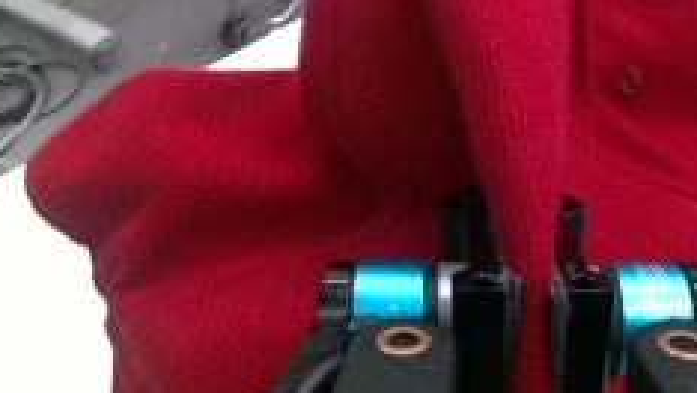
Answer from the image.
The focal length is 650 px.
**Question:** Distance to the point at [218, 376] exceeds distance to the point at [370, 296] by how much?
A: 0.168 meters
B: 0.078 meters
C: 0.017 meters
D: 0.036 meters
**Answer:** D

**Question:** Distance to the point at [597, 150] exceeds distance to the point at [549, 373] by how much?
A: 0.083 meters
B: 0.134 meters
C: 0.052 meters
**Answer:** C

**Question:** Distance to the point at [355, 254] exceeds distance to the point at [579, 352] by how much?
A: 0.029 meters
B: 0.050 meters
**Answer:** B

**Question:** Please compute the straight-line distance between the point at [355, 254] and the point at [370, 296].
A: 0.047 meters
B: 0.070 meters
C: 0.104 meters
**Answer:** A

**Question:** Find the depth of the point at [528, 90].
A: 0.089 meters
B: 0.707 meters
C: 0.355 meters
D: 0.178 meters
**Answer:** A

